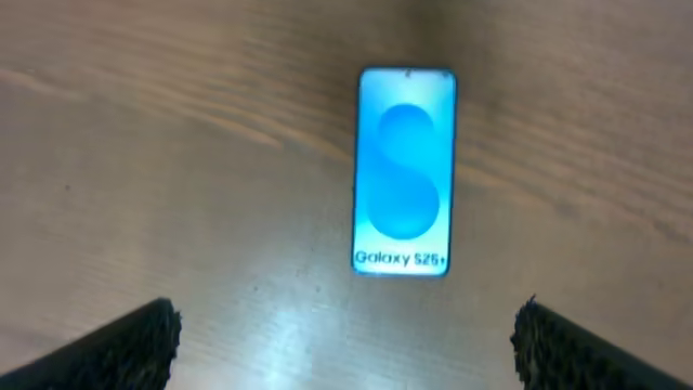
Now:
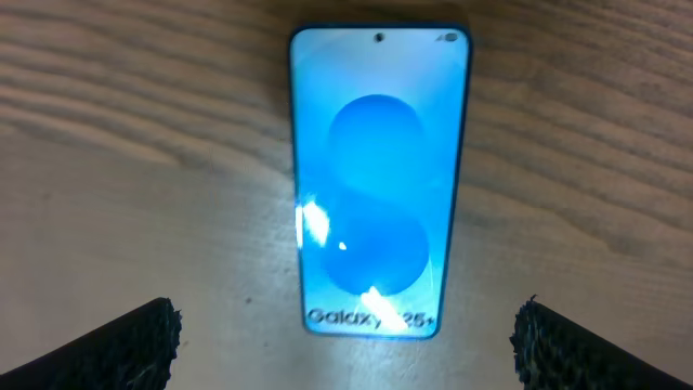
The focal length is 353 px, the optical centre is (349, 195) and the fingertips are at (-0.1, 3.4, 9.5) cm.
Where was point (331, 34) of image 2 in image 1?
[383, 71]
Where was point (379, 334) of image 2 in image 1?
[406, 271]
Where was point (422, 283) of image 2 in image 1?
[435, 229]
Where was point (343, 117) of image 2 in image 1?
[387, 116]
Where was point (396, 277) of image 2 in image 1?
[417, 225]
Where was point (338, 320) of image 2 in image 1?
[377, 259]
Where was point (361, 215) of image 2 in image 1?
[396, 180]
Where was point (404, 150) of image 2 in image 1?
[422, 137]
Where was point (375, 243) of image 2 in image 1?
[404, 200]
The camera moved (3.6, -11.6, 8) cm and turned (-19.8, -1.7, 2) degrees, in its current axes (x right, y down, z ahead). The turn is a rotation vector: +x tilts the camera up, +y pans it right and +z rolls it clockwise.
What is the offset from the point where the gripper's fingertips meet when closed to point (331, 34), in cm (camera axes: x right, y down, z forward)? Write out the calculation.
Match in image 1: (383, 71)
Lens distortion: small
Corrected for the turn = (383, 71) rotated by (19.8, 1.7, -2) degrees = (395, -95)
Disparity in y = -95 - 34 = -129 px
Pixels from centre = -95 - 195 = -290 px
Depth = (focal length * move down - pixels from centre * move ahead) / disparity = (353 * (-11.6) - (-290) * 8) / (-129) = (-4094.8 - (-2320)) / (-129) = -1774.8 / (-129) = 13.8 cm
Right of the camera = (x - centre x) * depth / focal length = (331 - 349) * 13.8 / 353 = -0.7 cm
Down from the camera = (y - centre y) * depth / focal length = (34 - 195) * 13.8 / 353 = -6.3 cm
Offset = (right, down, depth) - fingertips = (-0.7, -6.3, 13.8) - (-0.1, 3.4, 9.5) = (-0.6, -9.7, 4.3) cm
Between the fingers? no
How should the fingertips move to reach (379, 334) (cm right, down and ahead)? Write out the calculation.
Match in image 1: (406, 271)
Lens distortion: small
Corrected for the turn = (406, 271) rotated by (19.8, 1.7, -2) degrees = (417, 145)
Disparity in y = 145 - 334 = -189 px
Pixels from centre = 145 - 195 = -50 px
Depth = (focal length * move down - pixels from centre * move ahead) / disparity = (353 * (-11.6) - (-50) * 8) / (-189) = (-4094.8 - (-400)) / (-189) = -3694.8 / (-189) = 19.5 cm
Right of the camera = (x - centre x) * depth / focal length = (379 - 349) * 19.5 / 353 = 1.7 cm
Down from the camera = (y - centre y) * depth / focal length = (334 - 195) * 19.5 / 353 = 7.7 cm
Offset = (right, down, depth) - fingertips = (1.7, 7.7, 19.5) - (-0.1, 3.4, 9.5) = (1.8, 4.3, 10.0) cm
Between the fingers? no
